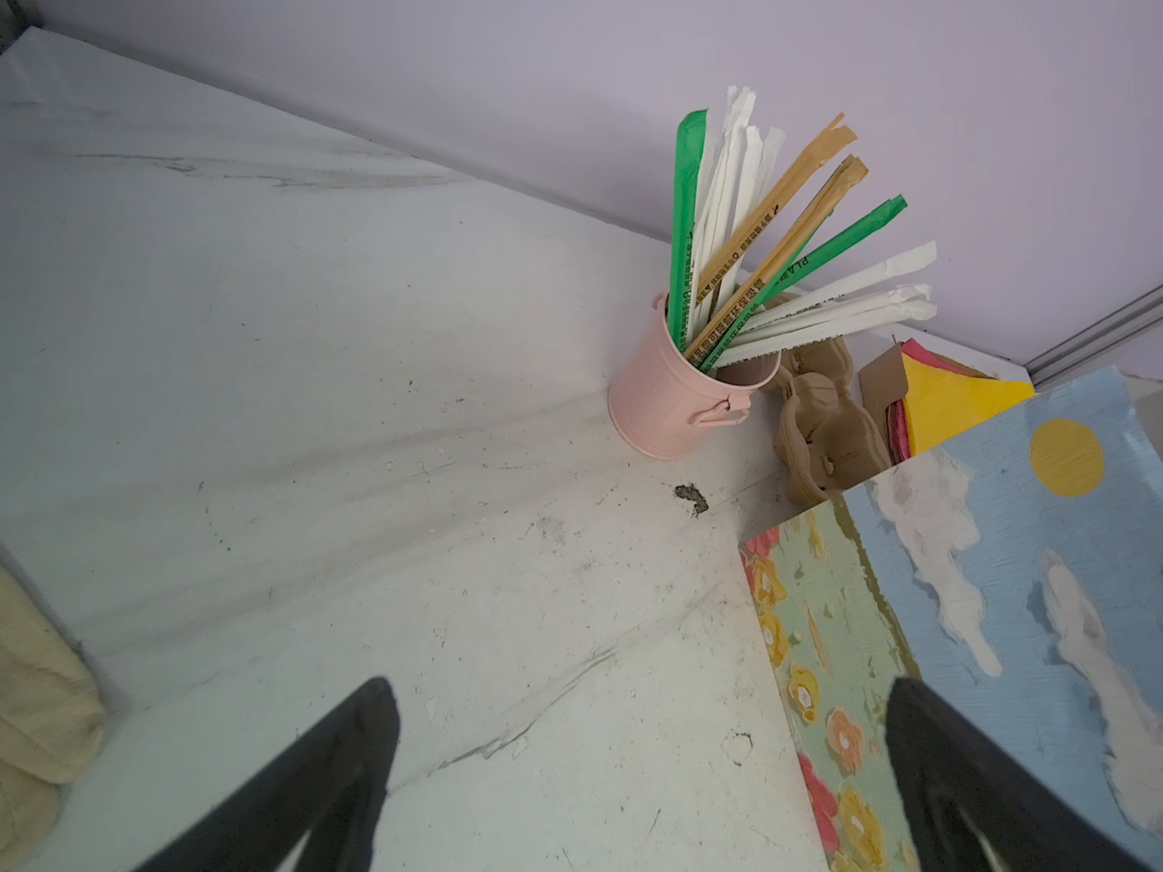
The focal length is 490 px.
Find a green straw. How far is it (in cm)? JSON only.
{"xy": [693, 125], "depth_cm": 23.2}
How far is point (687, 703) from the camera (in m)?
0.34
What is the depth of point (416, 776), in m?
0.27
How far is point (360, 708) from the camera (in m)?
0.08
